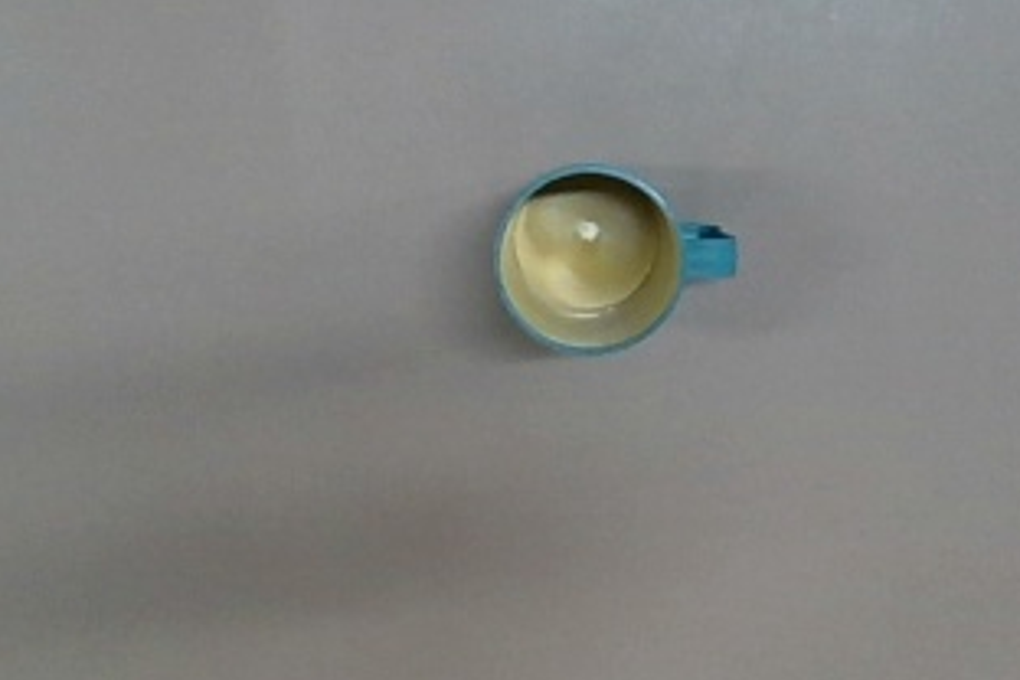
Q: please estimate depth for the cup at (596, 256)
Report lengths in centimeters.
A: Approx. 63 cm.
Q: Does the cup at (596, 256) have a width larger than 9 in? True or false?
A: False.
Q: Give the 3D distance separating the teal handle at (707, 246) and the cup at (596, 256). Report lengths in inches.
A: Approx. 2 in.
